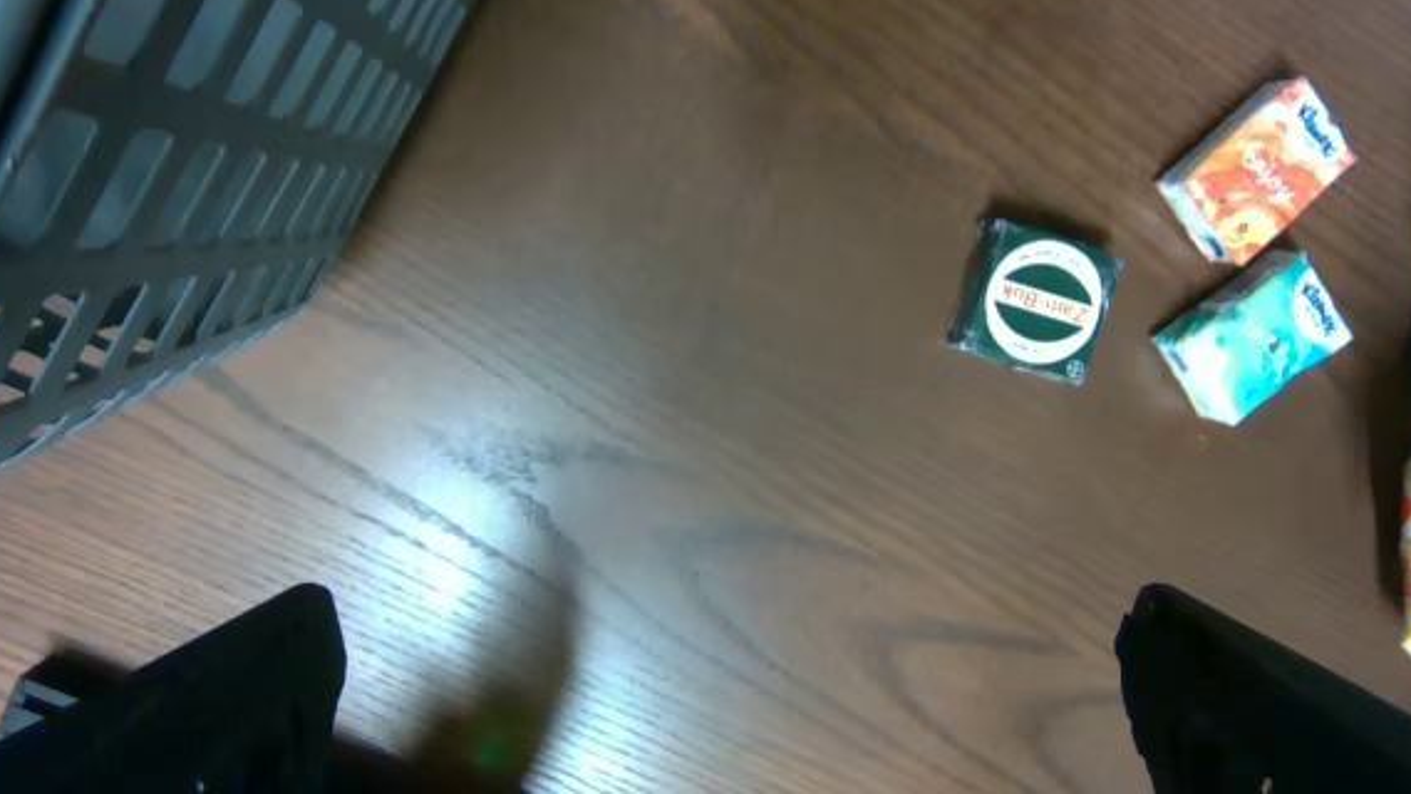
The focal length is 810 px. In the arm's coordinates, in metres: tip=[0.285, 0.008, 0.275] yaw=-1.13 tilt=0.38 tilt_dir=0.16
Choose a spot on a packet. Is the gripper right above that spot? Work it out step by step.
Packet: pixel (1260, 333)
Spot straight below the gripper: (655, 366)
Offset right in the picture: about 0.277 m
Offset up in the picture: about 0.020 m
Picture right, in the arm's axes = (cos(yaw), sin(yaw)) = (cos(-1.13), sin(-1.13)) = (0.427, -0.904)
Picture up, in the arm's axes = (-sin(yaw), cos(yaw)) = (0.904, 0.427)
Move = offset right * picture right + offset up * picture up = 0.277 * (0.427, -0.904) + 0.020 * (0.904, 0.427) = (0.136, -0.242) m
Target = tip + move = (0.285, 0.008) + (0.136, -0.242) = (0.421, -0.234) m
Distance to move = sqrt(0.136^2 + (-0.242)^2) = 0.278 m
Lined up (within 0.02 m)? 0.278 >= 0.02, so no
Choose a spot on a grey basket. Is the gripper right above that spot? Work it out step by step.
Grey basket: pixel (219, 75)
Spot straight below the gripper: (655, 366)
Offset right in the picture: about -0.099 m
Offset up in the picture: about 0.084 m
Picture right, in the arm's axes = (cos(yaw), sin(yaw)) = (cos(-1.13), sin(-1.13)) = (0.427, -0.904)
Picture up, in the arm's axes = (-sin(yaw), cos(yaw)) = (0.904, 0.427)
Move = offset right * picture right + offset up * picture up = -0.099 * (0.427, -0.904) + 0.084 * (0.904, 0.427) = (0.034, 0.125) m
Target = tip + move = (0.285, 0.008) + (0.034, 0.125) = (0.319, 0.133) m
Distance to move = sqrt(0.034^2 + 0.125^2) = 0.130 m
Lined up (within 0.02 m)? 0.130 >= 0.02, so no
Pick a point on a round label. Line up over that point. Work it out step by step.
Round label: pixel (1047, 289)
Spot straight below the gripper: (655, 366)
Offset right in the picture: about 0.175 m
Offset up in the picture: about 0.039 m
Picture right, in the arm's axes = (cos(yaw), sin(yaw)) = (cos(-1.13), sin(-1.13)) = (0.427, -0.904)
Picture up, in the arm's axes = (-sin(yaw), cos(yaw)) = (0.904, 0.427)
Move = offset right * picture right + offset up * picture up = 0.175 * (0.427, -0.904) + 0.039 * (0.904, 0.427) = (0.110, -0.142) m
Target = tip + move = (0.285, 0.008) + (0.110, -0.142) = (0.395, -0.134) m
Distance to move = sqrt(0.110^2 + (-0.142)^2) = 0.180 m
Lined up to begin with (within 0.02 m)? 0.180 >= 0.02, so no
